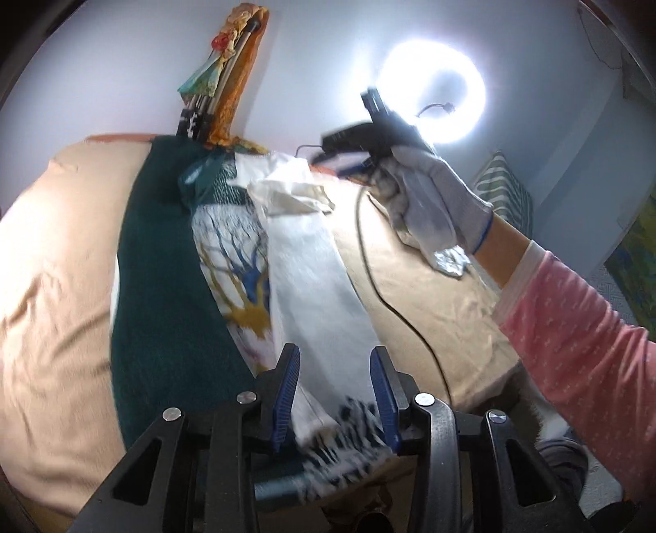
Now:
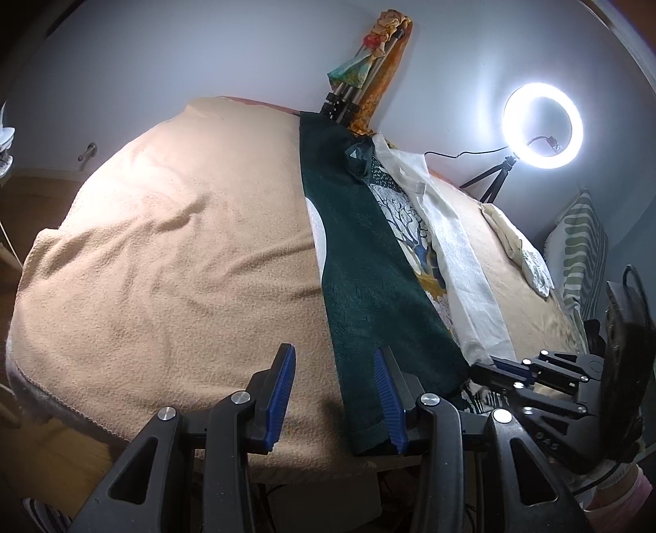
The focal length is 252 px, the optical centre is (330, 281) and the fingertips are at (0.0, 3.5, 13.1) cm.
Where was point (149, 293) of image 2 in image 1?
[11, 384]
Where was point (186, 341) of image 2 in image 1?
[35, 422]
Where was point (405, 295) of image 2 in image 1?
[201, 347]
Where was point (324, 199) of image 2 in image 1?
[131, 249]
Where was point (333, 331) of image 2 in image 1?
[121, 404]
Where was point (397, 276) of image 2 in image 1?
[195, 325]
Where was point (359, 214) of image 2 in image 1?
[167, 256]
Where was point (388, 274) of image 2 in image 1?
[185, 325]
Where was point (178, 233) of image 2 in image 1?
[22, 321]
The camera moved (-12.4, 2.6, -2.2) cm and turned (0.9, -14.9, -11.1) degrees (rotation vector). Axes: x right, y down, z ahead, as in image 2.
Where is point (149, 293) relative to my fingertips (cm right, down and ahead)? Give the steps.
Match in image 1: (11, 384)
Lens distortion: too large to triangulate
Estimated depth ≈ 13.7 cm
Right of the camera ≈ -12.1 cm
Down from the camera ≈ 0.8 cm
From the fingertips = (right, down, depth) − fingertips = (-12.1, 0.8, 13.7) − (0.0, 3.5, 13.1) = (-12.1, -2.7, 0.6) cm
Between the fingers? no
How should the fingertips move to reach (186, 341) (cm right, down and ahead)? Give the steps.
Match in image 1: (35, 422)
Lens distortion: too large to triangulate
Estimated depth ≈ 13.1 cm
Right of the camera ≈ -8.7 cm
Down from the camera ≈ 3.6 cm
From the fingertips = (right, down, depth) − fingertips = (-8.7, 3.6, 13.1) − (0.0, 3.5, 13.1) = (-8.7, 0.1, 0.0) cm
Between the fingers? no
